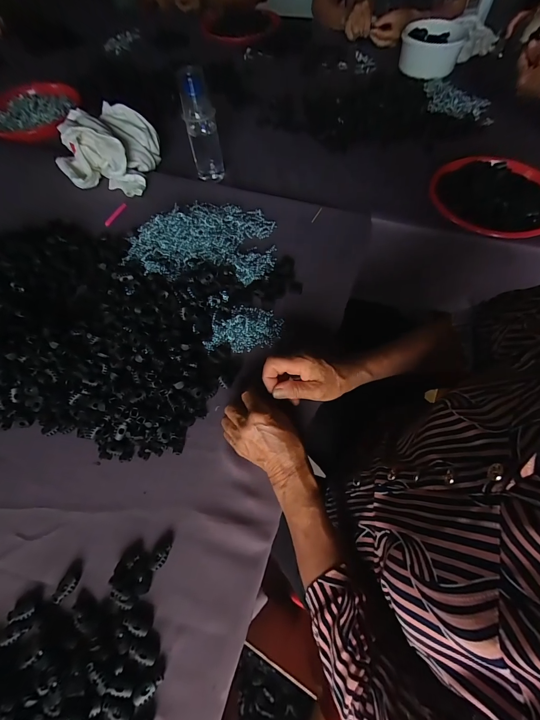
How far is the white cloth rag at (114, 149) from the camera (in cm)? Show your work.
Edge pixels: (55, 161), (160, 161)
Actual size ≈ 21.9 cm
Apparent size = 160 - 55 = 105 px
Focal length ≈ 310 px
Distance from the camera = focal length × actual size / apparent size = 310 × 21.9 / 105 = 64.7 cm
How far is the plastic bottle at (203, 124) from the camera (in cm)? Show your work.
Edge pixels: (191, 65), (210, 180)
Actual size ≈ 22.8 cm
Apparent size = √((210 - 191)² + (180 - 65)²) = 117 px
Distance from the camera = focal length × actual size / apparent size = 310 × 22.8 / 117 = 60.4 cm
